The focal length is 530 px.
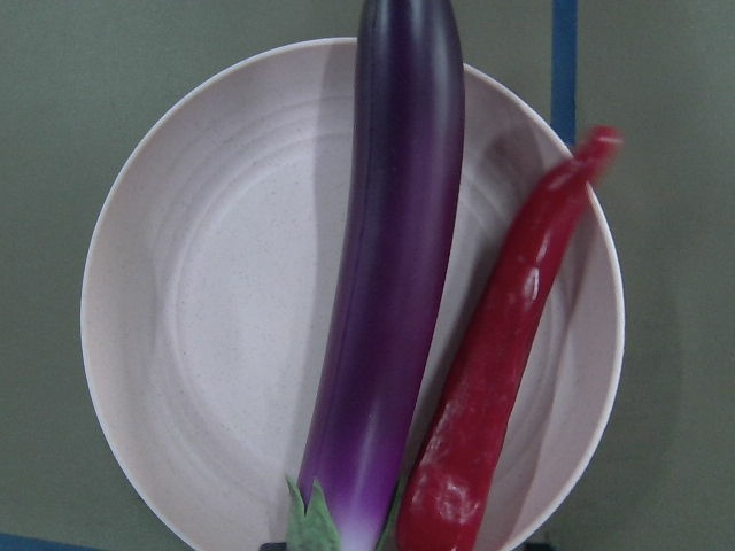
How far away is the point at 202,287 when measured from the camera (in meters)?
0.247

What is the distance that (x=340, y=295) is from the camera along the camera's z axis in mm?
211

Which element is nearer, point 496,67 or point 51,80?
point 496,67

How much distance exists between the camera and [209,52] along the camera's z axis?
26.5cm

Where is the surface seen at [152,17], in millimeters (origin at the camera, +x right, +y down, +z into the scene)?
(-110, -133, 272)

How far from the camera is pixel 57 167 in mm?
284

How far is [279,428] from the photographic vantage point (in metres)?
0.240

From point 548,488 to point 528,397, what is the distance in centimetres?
3.6

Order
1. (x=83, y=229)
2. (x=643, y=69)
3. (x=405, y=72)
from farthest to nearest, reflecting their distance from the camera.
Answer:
(x=83, y=229) > (x=643, y=69) > (x=405, y=72)

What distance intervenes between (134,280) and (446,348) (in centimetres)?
14.0

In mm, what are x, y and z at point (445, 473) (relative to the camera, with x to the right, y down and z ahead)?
(29, 74, 203)

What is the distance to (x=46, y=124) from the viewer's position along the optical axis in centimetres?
28.7

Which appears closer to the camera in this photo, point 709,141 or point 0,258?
point 709,141

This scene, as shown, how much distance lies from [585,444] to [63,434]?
252 mm

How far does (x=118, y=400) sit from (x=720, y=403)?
0.247m

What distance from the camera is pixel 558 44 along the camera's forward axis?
22.8 centimetres

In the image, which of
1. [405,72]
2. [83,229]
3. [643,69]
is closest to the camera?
[405,72]

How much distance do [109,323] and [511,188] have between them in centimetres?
18.0

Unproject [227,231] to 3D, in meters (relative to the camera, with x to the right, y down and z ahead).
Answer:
(-0.065, -0.022, 0.247)

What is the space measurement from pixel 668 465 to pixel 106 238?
0.816 feet

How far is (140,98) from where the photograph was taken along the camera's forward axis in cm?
27.3

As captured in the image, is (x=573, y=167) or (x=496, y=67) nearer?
(x=573, y=167)

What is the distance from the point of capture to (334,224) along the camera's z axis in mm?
239
